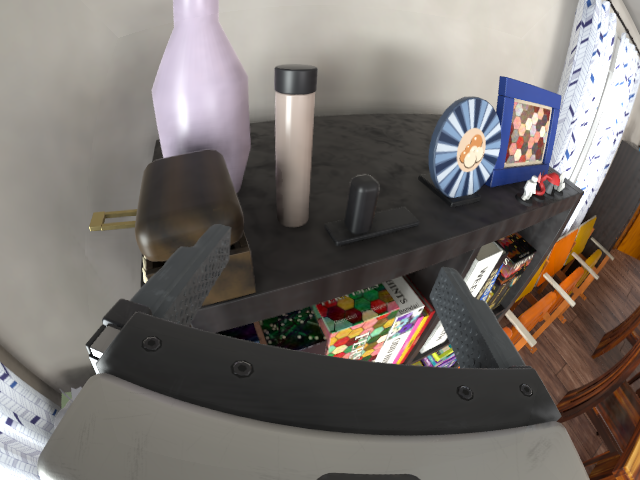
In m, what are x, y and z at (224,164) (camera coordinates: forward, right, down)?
(0.228, -0.077, -0.061)

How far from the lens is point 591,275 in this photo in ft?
5.328

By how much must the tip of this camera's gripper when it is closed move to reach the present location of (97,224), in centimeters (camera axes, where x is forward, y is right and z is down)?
(2.9, -17.5, -2.4)

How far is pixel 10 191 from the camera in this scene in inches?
14.50

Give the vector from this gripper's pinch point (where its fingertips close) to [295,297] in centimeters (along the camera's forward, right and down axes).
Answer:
(9.8, -2.9, 3.6)

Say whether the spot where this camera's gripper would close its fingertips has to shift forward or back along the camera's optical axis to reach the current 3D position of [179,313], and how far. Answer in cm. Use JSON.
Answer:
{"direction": "back", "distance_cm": 6.1}

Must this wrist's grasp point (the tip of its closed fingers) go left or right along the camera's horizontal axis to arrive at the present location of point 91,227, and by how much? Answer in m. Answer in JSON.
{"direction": "left", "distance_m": 0.179}

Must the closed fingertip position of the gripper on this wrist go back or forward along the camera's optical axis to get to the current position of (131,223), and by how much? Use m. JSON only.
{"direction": "forward", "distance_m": 0.041}

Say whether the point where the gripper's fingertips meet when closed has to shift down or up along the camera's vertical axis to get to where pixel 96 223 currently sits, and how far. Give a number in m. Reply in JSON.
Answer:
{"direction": "up", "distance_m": 0.025}

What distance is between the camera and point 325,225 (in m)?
0.290

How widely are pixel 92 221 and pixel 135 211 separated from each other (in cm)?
3.7

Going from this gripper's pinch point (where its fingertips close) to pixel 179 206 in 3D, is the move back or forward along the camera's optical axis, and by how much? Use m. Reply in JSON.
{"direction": "forward", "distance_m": 0.020}

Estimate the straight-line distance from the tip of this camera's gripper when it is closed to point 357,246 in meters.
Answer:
0.129

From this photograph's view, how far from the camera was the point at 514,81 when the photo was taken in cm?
31.3

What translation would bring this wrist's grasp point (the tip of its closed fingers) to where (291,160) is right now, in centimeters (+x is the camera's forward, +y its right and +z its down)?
(9.2, -3.2, -7.9)

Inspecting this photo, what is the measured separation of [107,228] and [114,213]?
0.67 inches

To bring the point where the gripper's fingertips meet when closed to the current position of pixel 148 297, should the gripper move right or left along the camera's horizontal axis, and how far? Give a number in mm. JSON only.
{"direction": "left", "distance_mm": 64}

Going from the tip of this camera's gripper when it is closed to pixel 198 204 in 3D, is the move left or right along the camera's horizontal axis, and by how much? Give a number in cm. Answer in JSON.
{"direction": "left", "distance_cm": 8.4}

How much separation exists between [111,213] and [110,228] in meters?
0.017

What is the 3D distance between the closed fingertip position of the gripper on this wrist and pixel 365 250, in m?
0.127
